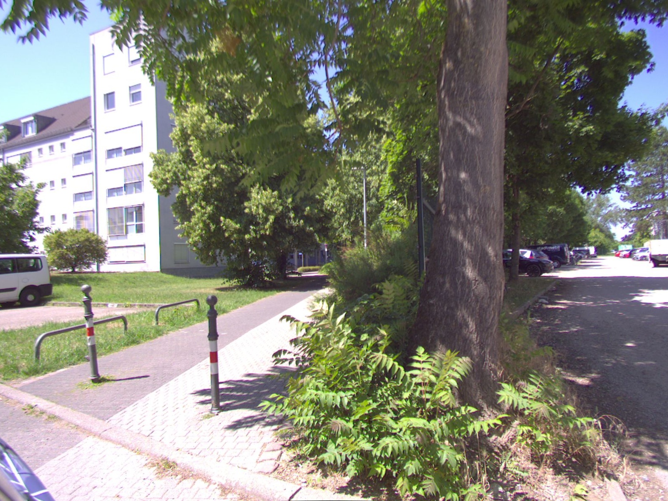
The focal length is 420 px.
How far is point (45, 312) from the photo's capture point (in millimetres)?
13505

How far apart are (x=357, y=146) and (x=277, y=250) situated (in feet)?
48.2

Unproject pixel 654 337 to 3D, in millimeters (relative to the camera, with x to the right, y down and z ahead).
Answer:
(5082, 1338, 6588)

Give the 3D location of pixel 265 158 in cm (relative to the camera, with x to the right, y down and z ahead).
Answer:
(-59, -77, 360)

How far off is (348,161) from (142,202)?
106ft

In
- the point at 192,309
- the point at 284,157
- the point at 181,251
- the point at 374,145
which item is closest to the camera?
the point at 374,145

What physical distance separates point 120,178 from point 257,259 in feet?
60.7

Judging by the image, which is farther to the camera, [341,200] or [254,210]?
[341,200]

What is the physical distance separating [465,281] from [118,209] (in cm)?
3598

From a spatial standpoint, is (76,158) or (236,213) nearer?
(236,213)

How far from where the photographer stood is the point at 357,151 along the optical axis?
13.0 ft

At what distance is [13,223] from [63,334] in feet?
59.4

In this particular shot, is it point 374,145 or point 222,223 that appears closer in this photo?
point 374,145

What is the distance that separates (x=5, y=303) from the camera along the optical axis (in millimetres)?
15043

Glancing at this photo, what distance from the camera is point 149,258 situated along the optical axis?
31995 mm

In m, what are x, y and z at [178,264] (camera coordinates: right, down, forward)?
(-12.25, 1.12, 32.92)

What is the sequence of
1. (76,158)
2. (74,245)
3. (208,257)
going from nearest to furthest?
(208,257), (74,245), (76,158)

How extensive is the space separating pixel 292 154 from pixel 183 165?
16.2m

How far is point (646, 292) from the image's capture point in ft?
41.9

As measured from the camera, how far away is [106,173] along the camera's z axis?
34.1 meters

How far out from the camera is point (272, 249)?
18.6 metres

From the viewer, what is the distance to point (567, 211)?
2061 inches

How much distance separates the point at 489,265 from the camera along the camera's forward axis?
2725 mm
